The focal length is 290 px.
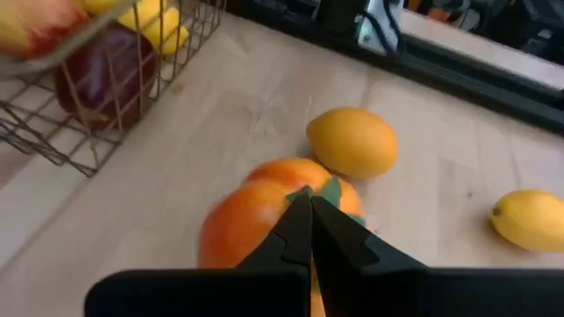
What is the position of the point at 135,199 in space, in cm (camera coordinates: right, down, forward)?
(-11.3, 3.0, 21.3)

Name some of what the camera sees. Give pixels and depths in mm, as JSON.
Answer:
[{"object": "lemon", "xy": [529, 220], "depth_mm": 229}, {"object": "orange fruit", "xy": [352, 141], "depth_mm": 226}]

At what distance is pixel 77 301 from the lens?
17.1cm

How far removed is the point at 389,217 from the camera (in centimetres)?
24.7

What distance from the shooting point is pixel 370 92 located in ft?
1.112

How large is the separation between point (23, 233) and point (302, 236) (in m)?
0.212

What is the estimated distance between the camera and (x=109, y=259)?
0.187 meters

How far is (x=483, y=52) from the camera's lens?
1.460 feet

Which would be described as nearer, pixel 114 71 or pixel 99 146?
pixel 114 71

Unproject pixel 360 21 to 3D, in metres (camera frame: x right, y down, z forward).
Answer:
(0.094, -0.172, 0.353)

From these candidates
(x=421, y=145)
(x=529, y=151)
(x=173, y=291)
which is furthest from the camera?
(x=529, y=151)

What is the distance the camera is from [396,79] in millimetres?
364

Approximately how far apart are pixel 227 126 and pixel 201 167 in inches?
2.02

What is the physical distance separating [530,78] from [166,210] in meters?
0.498

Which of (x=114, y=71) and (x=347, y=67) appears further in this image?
(x=347, y=67)

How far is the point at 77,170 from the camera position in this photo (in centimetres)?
21.7

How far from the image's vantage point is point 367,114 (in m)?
0.234

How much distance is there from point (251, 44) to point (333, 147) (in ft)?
0.631
